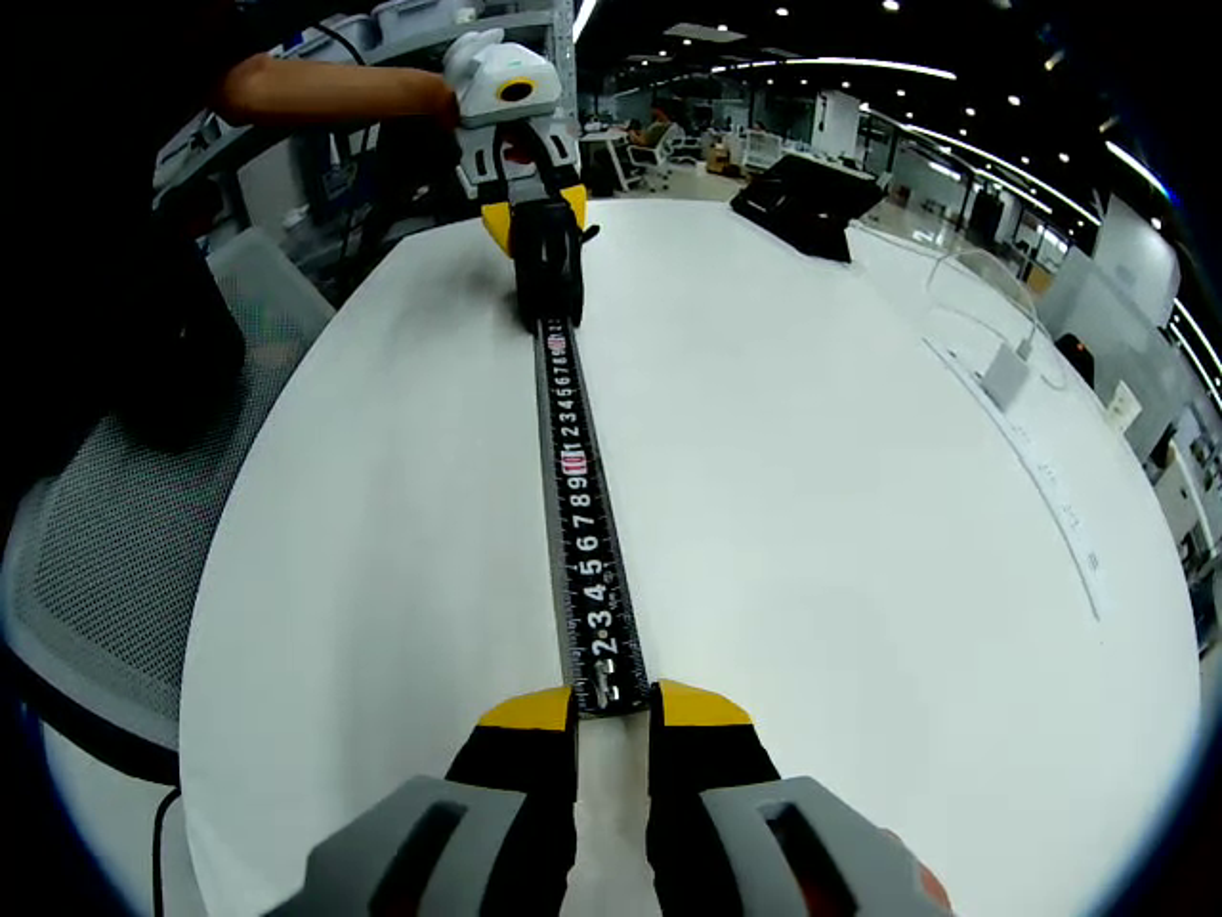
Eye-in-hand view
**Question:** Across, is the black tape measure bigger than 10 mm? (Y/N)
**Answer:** Y

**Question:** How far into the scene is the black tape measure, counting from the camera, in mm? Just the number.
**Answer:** 115

